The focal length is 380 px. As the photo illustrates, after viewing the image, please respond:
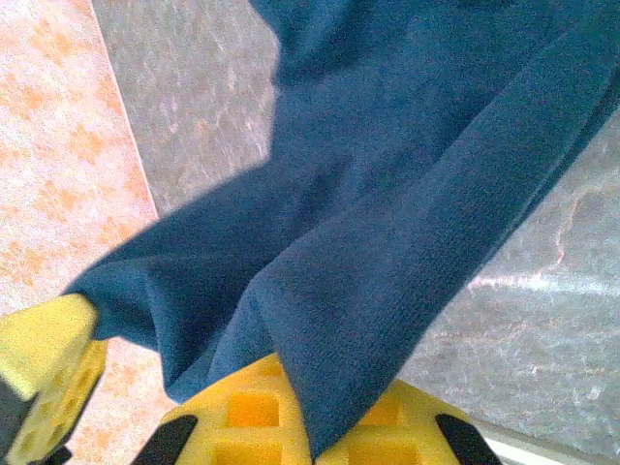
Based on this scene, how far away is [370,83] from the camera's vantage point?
0.806 ft

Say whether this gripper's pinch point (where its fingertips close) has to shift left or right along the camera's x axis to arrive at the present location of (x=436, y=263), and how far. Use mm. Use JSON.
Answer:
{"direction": "right", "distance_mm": 26}

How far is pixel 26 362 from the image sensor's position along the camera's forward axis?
14.0 cm

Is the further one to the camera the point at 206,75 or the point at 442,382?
the point at 206,75

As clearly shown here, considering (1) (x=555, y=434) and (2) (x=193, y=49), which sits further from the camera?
(2) (x=193, y=49)

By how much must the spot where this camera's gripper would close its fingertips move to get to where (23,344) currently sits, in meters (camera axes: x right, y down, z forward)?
(-0.111, 0.009, 0.050)

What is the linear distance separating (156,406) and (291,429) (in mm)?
667

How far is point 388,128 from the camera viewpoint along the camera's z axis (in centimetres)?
23.9

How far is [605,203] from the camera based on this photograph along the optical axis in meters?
0.190

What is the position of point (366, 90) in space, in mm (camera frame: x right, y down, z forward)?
(35, -91, 249)

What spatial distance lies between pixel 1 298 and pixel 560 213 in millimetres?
608

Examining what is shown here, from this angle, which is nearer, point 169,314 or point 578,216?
point 169,314

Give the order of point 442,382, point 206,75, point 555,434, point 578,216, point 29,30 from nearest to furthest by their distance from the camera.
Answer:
point 578,216
point 555,434
point 442,382
point 206,75
point 29,30

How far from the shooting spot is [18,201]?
1.624 ft

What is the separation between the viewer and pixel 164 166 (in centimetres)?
48.1

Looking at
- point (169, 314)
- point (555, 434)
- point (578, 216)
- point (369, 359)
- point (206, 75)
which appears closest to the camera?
point (369, 359)

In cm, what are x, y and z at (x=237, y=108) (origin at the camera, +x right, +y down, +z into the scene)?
(-7.2, -11.4, 35.5)

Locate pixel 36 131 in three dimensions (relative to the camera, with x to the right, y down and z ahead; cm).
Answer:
(-37.8, -13.4, 51.0)

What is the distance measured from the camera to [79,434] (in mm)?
537

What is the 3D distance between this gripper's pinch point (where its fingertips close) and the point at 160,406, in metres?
0.642

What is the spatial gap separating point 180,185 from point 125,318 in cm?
32.4

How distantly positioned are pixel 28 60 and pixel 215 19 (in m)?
0.344

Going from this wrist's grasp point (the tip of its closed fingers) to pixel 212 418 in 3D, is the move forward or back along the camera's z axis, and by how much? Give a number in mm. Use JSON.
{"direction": "back", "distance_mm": 31}

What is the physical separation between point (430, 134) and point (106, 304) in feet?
0.627

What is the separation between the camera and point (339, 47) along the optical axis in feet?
0.823

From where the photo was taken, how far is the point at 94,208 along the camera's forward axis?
56.0 centimetres

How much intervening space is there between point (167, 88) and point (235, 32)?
0.139 metres
